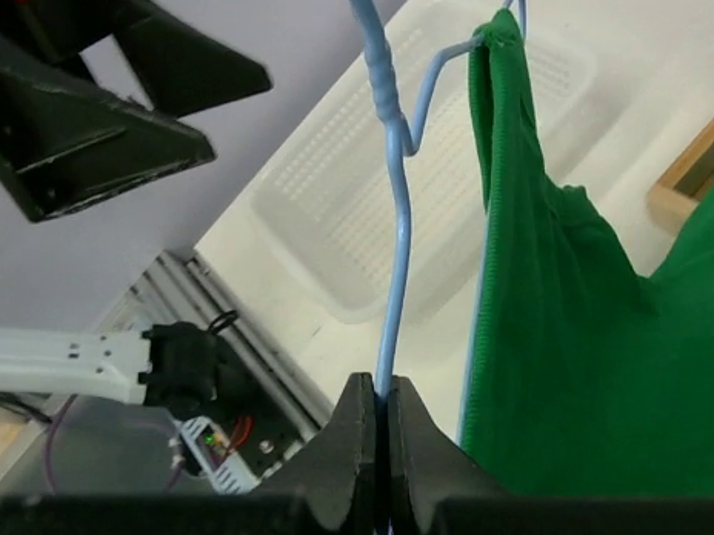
**Question:** How far away does the point at (713, 60) sit from the point where this was shot?
**Answer:** around 61 cm

**Question:** Give me the difference in range between the point at (185, 255) and the point at (459, 215), the first being farther.
**Answer:** around 25 cm

**Question:** What's the depth to the point at (136, 454)?
**Answer:** around 77 cm

**Question:** At what distance from the camera does the point at (713, 148) appear?
**Answer:** around 52 cm

**Question:** Report the depth value at the point at (205, 297).
**Answer:** around 83 cm

